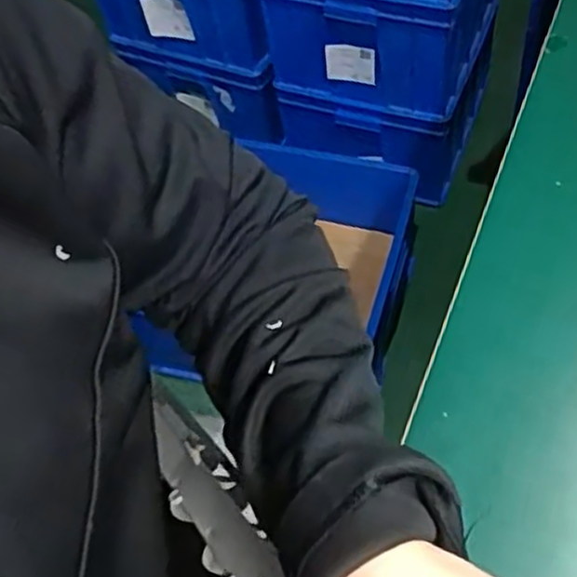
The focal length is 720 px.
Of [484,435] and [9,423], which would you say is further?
[484,435]

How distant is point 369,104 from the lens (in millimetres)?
1510

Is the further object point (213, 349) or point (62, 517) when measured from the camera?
point (213, 349)

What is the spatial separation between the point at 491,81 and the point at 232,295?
176.0cm

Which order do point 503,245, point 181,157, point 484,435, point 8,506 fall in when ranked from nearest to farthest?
point 8,506
point 181,157
point 484,435
point 503,245

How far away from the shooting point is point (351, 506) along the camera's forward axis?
256mm

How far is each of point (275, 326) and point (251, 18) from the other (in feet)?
4.205

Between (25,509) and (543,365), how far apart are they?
41.3cm

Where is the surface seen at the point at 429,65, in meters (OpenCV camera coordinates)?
(0.277, -0.437, 1.351)

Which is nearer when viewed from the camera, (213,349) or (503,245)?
(213,349)

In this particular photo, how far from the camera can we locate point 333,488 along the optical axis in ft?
0.861

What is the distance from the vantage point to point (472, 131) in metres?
1.939

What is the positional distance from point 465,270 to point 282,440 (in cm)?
32.8

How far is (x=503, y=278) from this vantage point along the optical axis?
58.4 centimetres

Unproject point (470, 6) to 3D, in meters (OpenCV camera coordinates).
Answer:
(0.365, -0.565, 1.357)

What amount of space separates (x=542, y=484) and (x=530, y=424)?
0.044 m

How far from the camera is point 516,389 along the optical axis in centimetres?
53.5

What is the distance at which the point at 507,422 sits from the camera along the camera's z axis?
52.2 centimetres

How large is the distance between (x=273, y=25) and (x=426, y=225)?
0.631 metres

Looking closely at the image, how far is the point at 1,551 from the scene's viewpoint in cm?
22.2

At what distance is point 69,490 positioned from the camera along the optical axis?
24.5 centimetres

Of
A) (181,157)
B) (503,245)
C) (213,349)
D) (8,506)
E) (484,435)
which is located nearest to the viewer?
(8,506)

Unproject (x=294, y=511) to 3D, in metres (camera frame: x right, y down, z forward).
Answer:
(0.004, 0.078, 0.270)
